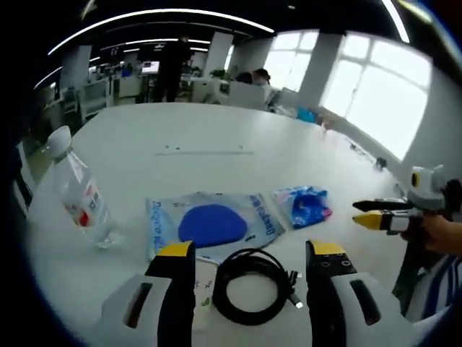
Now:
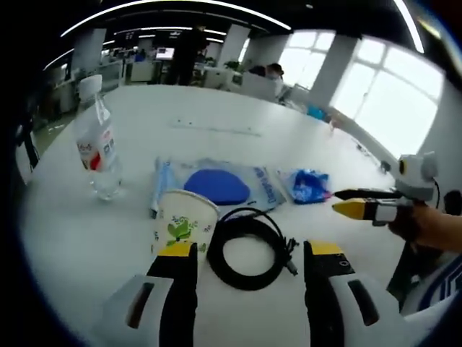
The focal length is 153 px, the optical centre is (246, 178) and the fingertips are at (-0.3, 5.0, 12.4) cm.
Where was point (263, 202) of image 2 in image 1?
[262, 236]
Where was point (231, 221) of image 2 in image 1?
[231, 262]
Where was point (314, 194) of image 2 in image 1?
[313, 214]
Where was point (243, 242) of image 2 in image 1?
[246, 280]
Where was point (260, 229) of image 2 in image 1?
[261, 266]
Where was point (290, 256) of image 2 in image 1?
[293, 289]
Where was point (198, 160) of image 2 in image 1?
[191, 196]
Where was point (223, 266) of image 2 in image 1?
[227, 305]
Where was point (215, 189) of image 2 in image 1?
[211, 227]
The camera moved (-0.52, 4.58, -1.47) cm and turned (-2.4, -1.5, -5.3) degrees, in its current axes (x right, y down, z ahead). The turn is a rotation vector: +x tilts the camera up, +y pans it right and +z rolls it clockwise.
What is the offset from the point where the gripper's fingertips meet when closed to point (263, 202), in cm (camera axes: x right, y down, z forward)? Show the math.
Match in image 1: (262, 236)
Lens distortion: too large to triangulate
Depth ≈ 25.9 cm
Right of the camera = (x - centre x) · depth / focal length = (263 - 246) · 25.9 / 153 = 2.9 cm
Down from the camera = (y - centre y) · depth / focal length = (202 - 178) · 25.9 / 153 = 4.1 cm
Offset = (right, down, depth) - fingertips = (2.9, 4.1, 25.9) - (-0.3, 5.0, 12.4) = (3.2, -0.9, 13.5) cm
Between the fingers? no
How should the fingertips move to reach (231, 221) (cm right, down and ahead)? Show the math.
Match in image 1: (231, 262)
Lens distortion: too large to triangulate
Depth ≈ 21.4 cm
Right of the camera ≈ -2.1 cm
Down from the camera ≈ 6.2 cm
Offset = (right, down, depth) - fingertips = (-2.1, 6.2, 21.4) - (-0.3, 5.0, 12.4) = (-1.8, 1.2, 9.0) cm
Between the fingers? no
